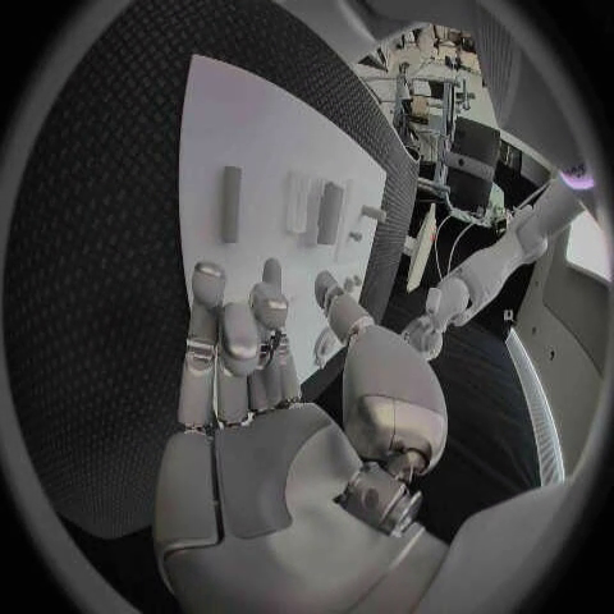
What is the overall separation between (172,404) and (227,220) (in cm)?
18.6

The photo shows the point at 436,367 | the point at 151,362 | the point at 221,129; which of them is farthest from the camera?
the point at 436,367

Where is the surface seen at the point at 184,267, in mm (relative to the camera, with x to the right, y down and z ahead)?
(-104, -27, 129)

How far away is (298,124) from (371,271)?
0.382m

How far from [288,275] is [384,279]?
48.8 centimetres

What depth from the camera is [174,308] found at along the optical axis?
0.449 feet

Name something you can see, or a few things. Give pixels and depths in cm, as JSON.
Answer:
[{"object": "board", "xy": [256, 141], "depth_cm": 13.0}]

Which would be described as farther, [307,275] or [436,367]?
[436,367]

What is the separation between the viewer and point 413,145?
0.956m

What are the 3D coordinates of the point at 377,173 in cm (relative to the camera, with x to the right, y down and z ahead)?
(15.9, -22.5, 30.1)

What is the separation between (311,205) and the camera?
0.684ft

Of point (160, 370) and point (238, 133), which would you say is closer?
point (238, 133)

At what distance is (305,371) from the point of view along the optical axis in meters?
0.365

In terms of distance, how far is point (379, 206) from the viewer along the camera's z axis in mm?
353

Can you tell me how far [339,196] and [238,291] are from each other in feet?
0.490

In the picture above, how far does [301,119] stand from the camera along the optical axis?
149 mm

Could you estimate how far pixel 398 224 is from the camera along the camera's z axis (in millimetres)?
513

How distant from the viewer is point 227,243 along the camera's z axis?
0.500 feet
